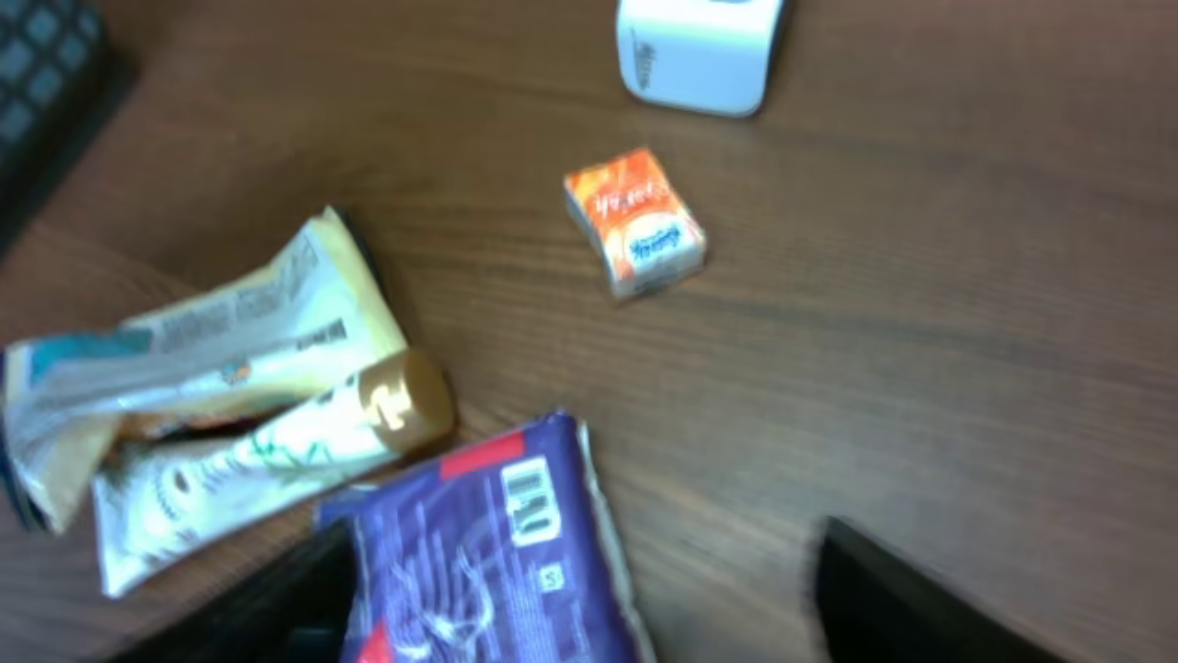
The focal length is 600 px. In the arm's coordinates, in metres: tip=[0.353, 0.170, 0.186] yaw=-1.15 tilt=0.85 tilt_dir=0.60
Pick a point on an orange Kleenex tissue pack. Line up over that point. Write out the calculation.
Orange Kleenex tissue pack: pixel (628, 209)
Spot straight below the gripper: (671, 571)
Offset right in the picture ≈ -0.012 m
Offset up in the picture ≈ 0.175 m
Picture right, in the arm's axes = (cos(yaw), sin(yaw)) = (cos(-1.15), sin(-1.15)) = (0.408, -0.913)
Picture up, in the arm's axes = (-sin(yaw), cos(yaw)) = (0.913, 0.408)
Move = offset right × picture right + offset up × picture up = -0.012 × (0.408, -0.913) + 0.175 × (0.913, 0.408) = (0.155, 0.082) m
New position = tip + move = (0.353, 0.170) + (0.155, 0.082) = (0.508, 0.252) m
Distance to move = √(0.155² + 0.082²) = 0.175 m
Already lined up (within 0.02 m)? 0.175 ≥ 0.02, so no
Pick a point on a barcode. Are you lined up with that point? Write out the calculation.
Barcode: pixel (534, 512)
Spot straight below the gripper: (671, 571)
Offset right in the picture ≈ -0.049 m
Offset up in the picture ≈ 0.021 m
Picture right, in the arm's axes = (cos(yaw), sin(yaw)) = (cos(-1.15), sin(-1.15)) = (0.408, -0.913)
Picture up, in the arm's axes = (-sin(yaw), cos(yaw)) = (0.913, 0.408)
Move = offset right × picture right + offset up × picture up = -0.049 × (0.408, -0.913) + 0.021 × (0.913, 0.408) = (-0.001, 0.053) m
New position = tip + move = (0.353, 0.170) + (-0.001, 0.053) = (0.352, 0.223) m
Distance to move = √((-0.001)² + 0.053²) = 0.053 m
Lined up (within 0.02 m)? 0.053 ≥ 0.02, so no
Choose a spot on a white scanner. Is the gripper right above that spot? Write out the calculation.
White scanner: pixel (692, 43)
Spot straight below the gripper: (671, 571)
Offset right in the picture ≈ 0.029 m
Offset up in the picture ≈ 0.268 m
Picture right, in the arm's axes = (cos(yaw), sin(yaw)) = (cos(-1.15), sin(-1.15)) = (0.408, -0.913)
Picture up, in the arm's axes = (-sin(yaw), cos(yaw)) = (0.913, 0.408)
Move = offset right × picture right + offset up × picture up = 0.029 × (0.408, -0.913) + 0.268 × (0.913, 0.408) = (0.257, 0.083) m
New position = tip + move = (0.353, 0.170) + (0.257, 0.083) = (0.610, 0.253) m
Distance to move = √(0.257² + 0.083²) = 0.270 m
Lined up (within 0.02 m)? 0.270 ≥ 0.02, so no
